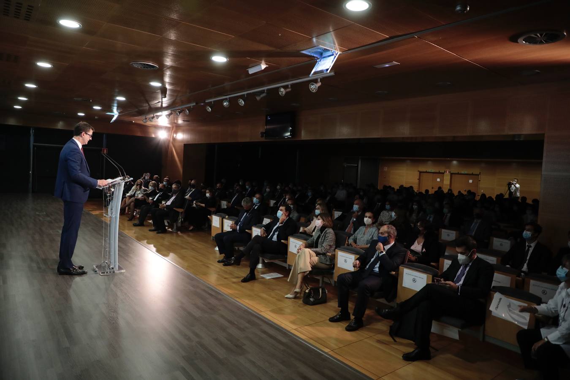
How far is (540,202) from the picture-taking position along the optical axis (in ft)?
18.4

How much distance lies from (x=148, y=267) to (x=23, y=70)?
418 cm

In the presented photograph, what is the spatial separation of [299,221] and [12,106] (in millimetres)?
10346

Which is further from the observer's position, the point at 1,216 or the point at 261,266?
the point at 1,216

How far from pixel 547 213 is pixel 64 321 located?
20.9 feet

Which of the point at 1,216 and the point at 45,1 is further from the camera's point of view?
the point at 1,216

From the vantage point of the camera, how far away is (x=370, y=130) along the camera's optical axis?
8.13 metres

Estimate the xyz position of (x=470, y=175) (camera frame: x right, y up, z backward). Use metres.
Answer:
(7.23, 0.55, -14.59)

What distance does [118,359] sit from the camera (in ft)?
9.51

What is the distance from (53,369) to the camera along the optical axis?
2676mm

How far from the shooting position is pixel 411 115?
7.41 metres

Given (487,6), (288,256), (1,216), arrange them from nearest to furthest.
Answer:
(487,6) < (288,256) < (1,216)

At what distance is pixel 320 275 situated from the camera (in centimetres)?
502

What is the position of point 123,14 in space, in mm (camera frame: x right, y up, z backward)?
(-1618, 1762, -3762)

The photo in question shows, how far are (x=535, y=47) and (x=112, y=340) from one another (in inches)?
200

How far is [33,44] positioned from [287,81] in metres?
3.65

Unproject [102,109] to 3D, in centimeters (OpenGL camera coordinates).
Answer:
(-555, 244, -1141)

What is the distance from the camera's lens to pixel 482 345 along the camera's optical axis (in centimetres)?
381

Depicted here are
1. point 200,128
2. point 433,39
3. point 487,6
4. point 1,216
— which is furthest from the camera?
point 200,128

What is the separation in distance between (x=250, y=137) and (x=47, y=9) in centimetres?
792

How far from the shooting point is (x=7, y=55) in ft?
18.5

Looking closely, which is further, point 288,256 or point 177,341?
point 288,256

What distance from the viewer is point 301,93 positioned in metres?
7.61
